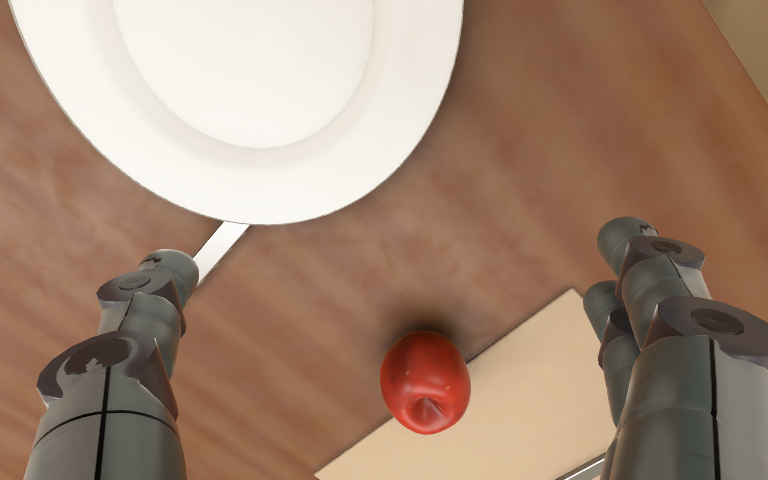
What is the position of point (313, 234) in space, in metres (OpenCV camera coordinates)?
(-0.054, -0.004, 0.289)

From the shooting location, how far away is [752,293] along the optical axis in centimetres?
29.3

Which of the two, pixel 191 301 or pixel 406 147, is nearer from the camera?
pixel 406 147

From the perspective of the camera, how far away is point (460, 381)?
0.27 meters

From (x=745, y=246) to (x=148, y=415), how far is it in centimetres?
37.4

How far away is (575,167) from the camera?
260 mm

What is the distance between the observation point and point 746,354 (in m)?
0.06

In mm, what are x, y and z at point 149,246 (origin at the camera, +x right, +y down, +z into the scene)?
(-186, 5, 299)

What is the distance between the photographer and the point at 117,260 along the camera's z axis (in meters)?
0.30

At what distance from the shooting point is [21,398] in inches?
14.66

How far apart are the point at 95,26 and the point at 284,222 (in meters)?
0.16

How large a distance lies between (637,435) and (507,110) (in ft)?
0.76

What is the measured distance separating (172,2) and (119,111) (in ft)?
0.25

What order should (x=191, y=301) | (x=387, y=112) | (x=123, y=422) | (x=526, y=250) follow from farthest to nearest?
(x=191, y=301)
(x=526, y=250)
(x=387, y=112)
(x=123, y=422)

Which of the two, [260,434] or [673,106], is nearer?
[673,106]

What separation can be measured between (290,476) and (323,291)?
23.4cm

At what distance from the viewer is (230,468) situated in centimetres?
40.0

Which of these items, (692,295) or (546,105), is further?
(546,105)

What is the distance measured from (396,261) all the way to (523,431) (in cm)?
21.3

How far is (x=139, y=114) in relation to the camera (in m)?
0.24

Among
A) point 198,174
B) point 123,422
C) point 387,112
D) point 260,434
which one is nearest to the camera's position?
point 123,422

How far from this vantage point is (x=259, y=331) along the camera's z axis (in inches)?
12.89

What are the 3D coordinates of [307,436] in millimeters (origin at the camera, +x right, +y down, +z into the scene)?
(-76, 196, 376)
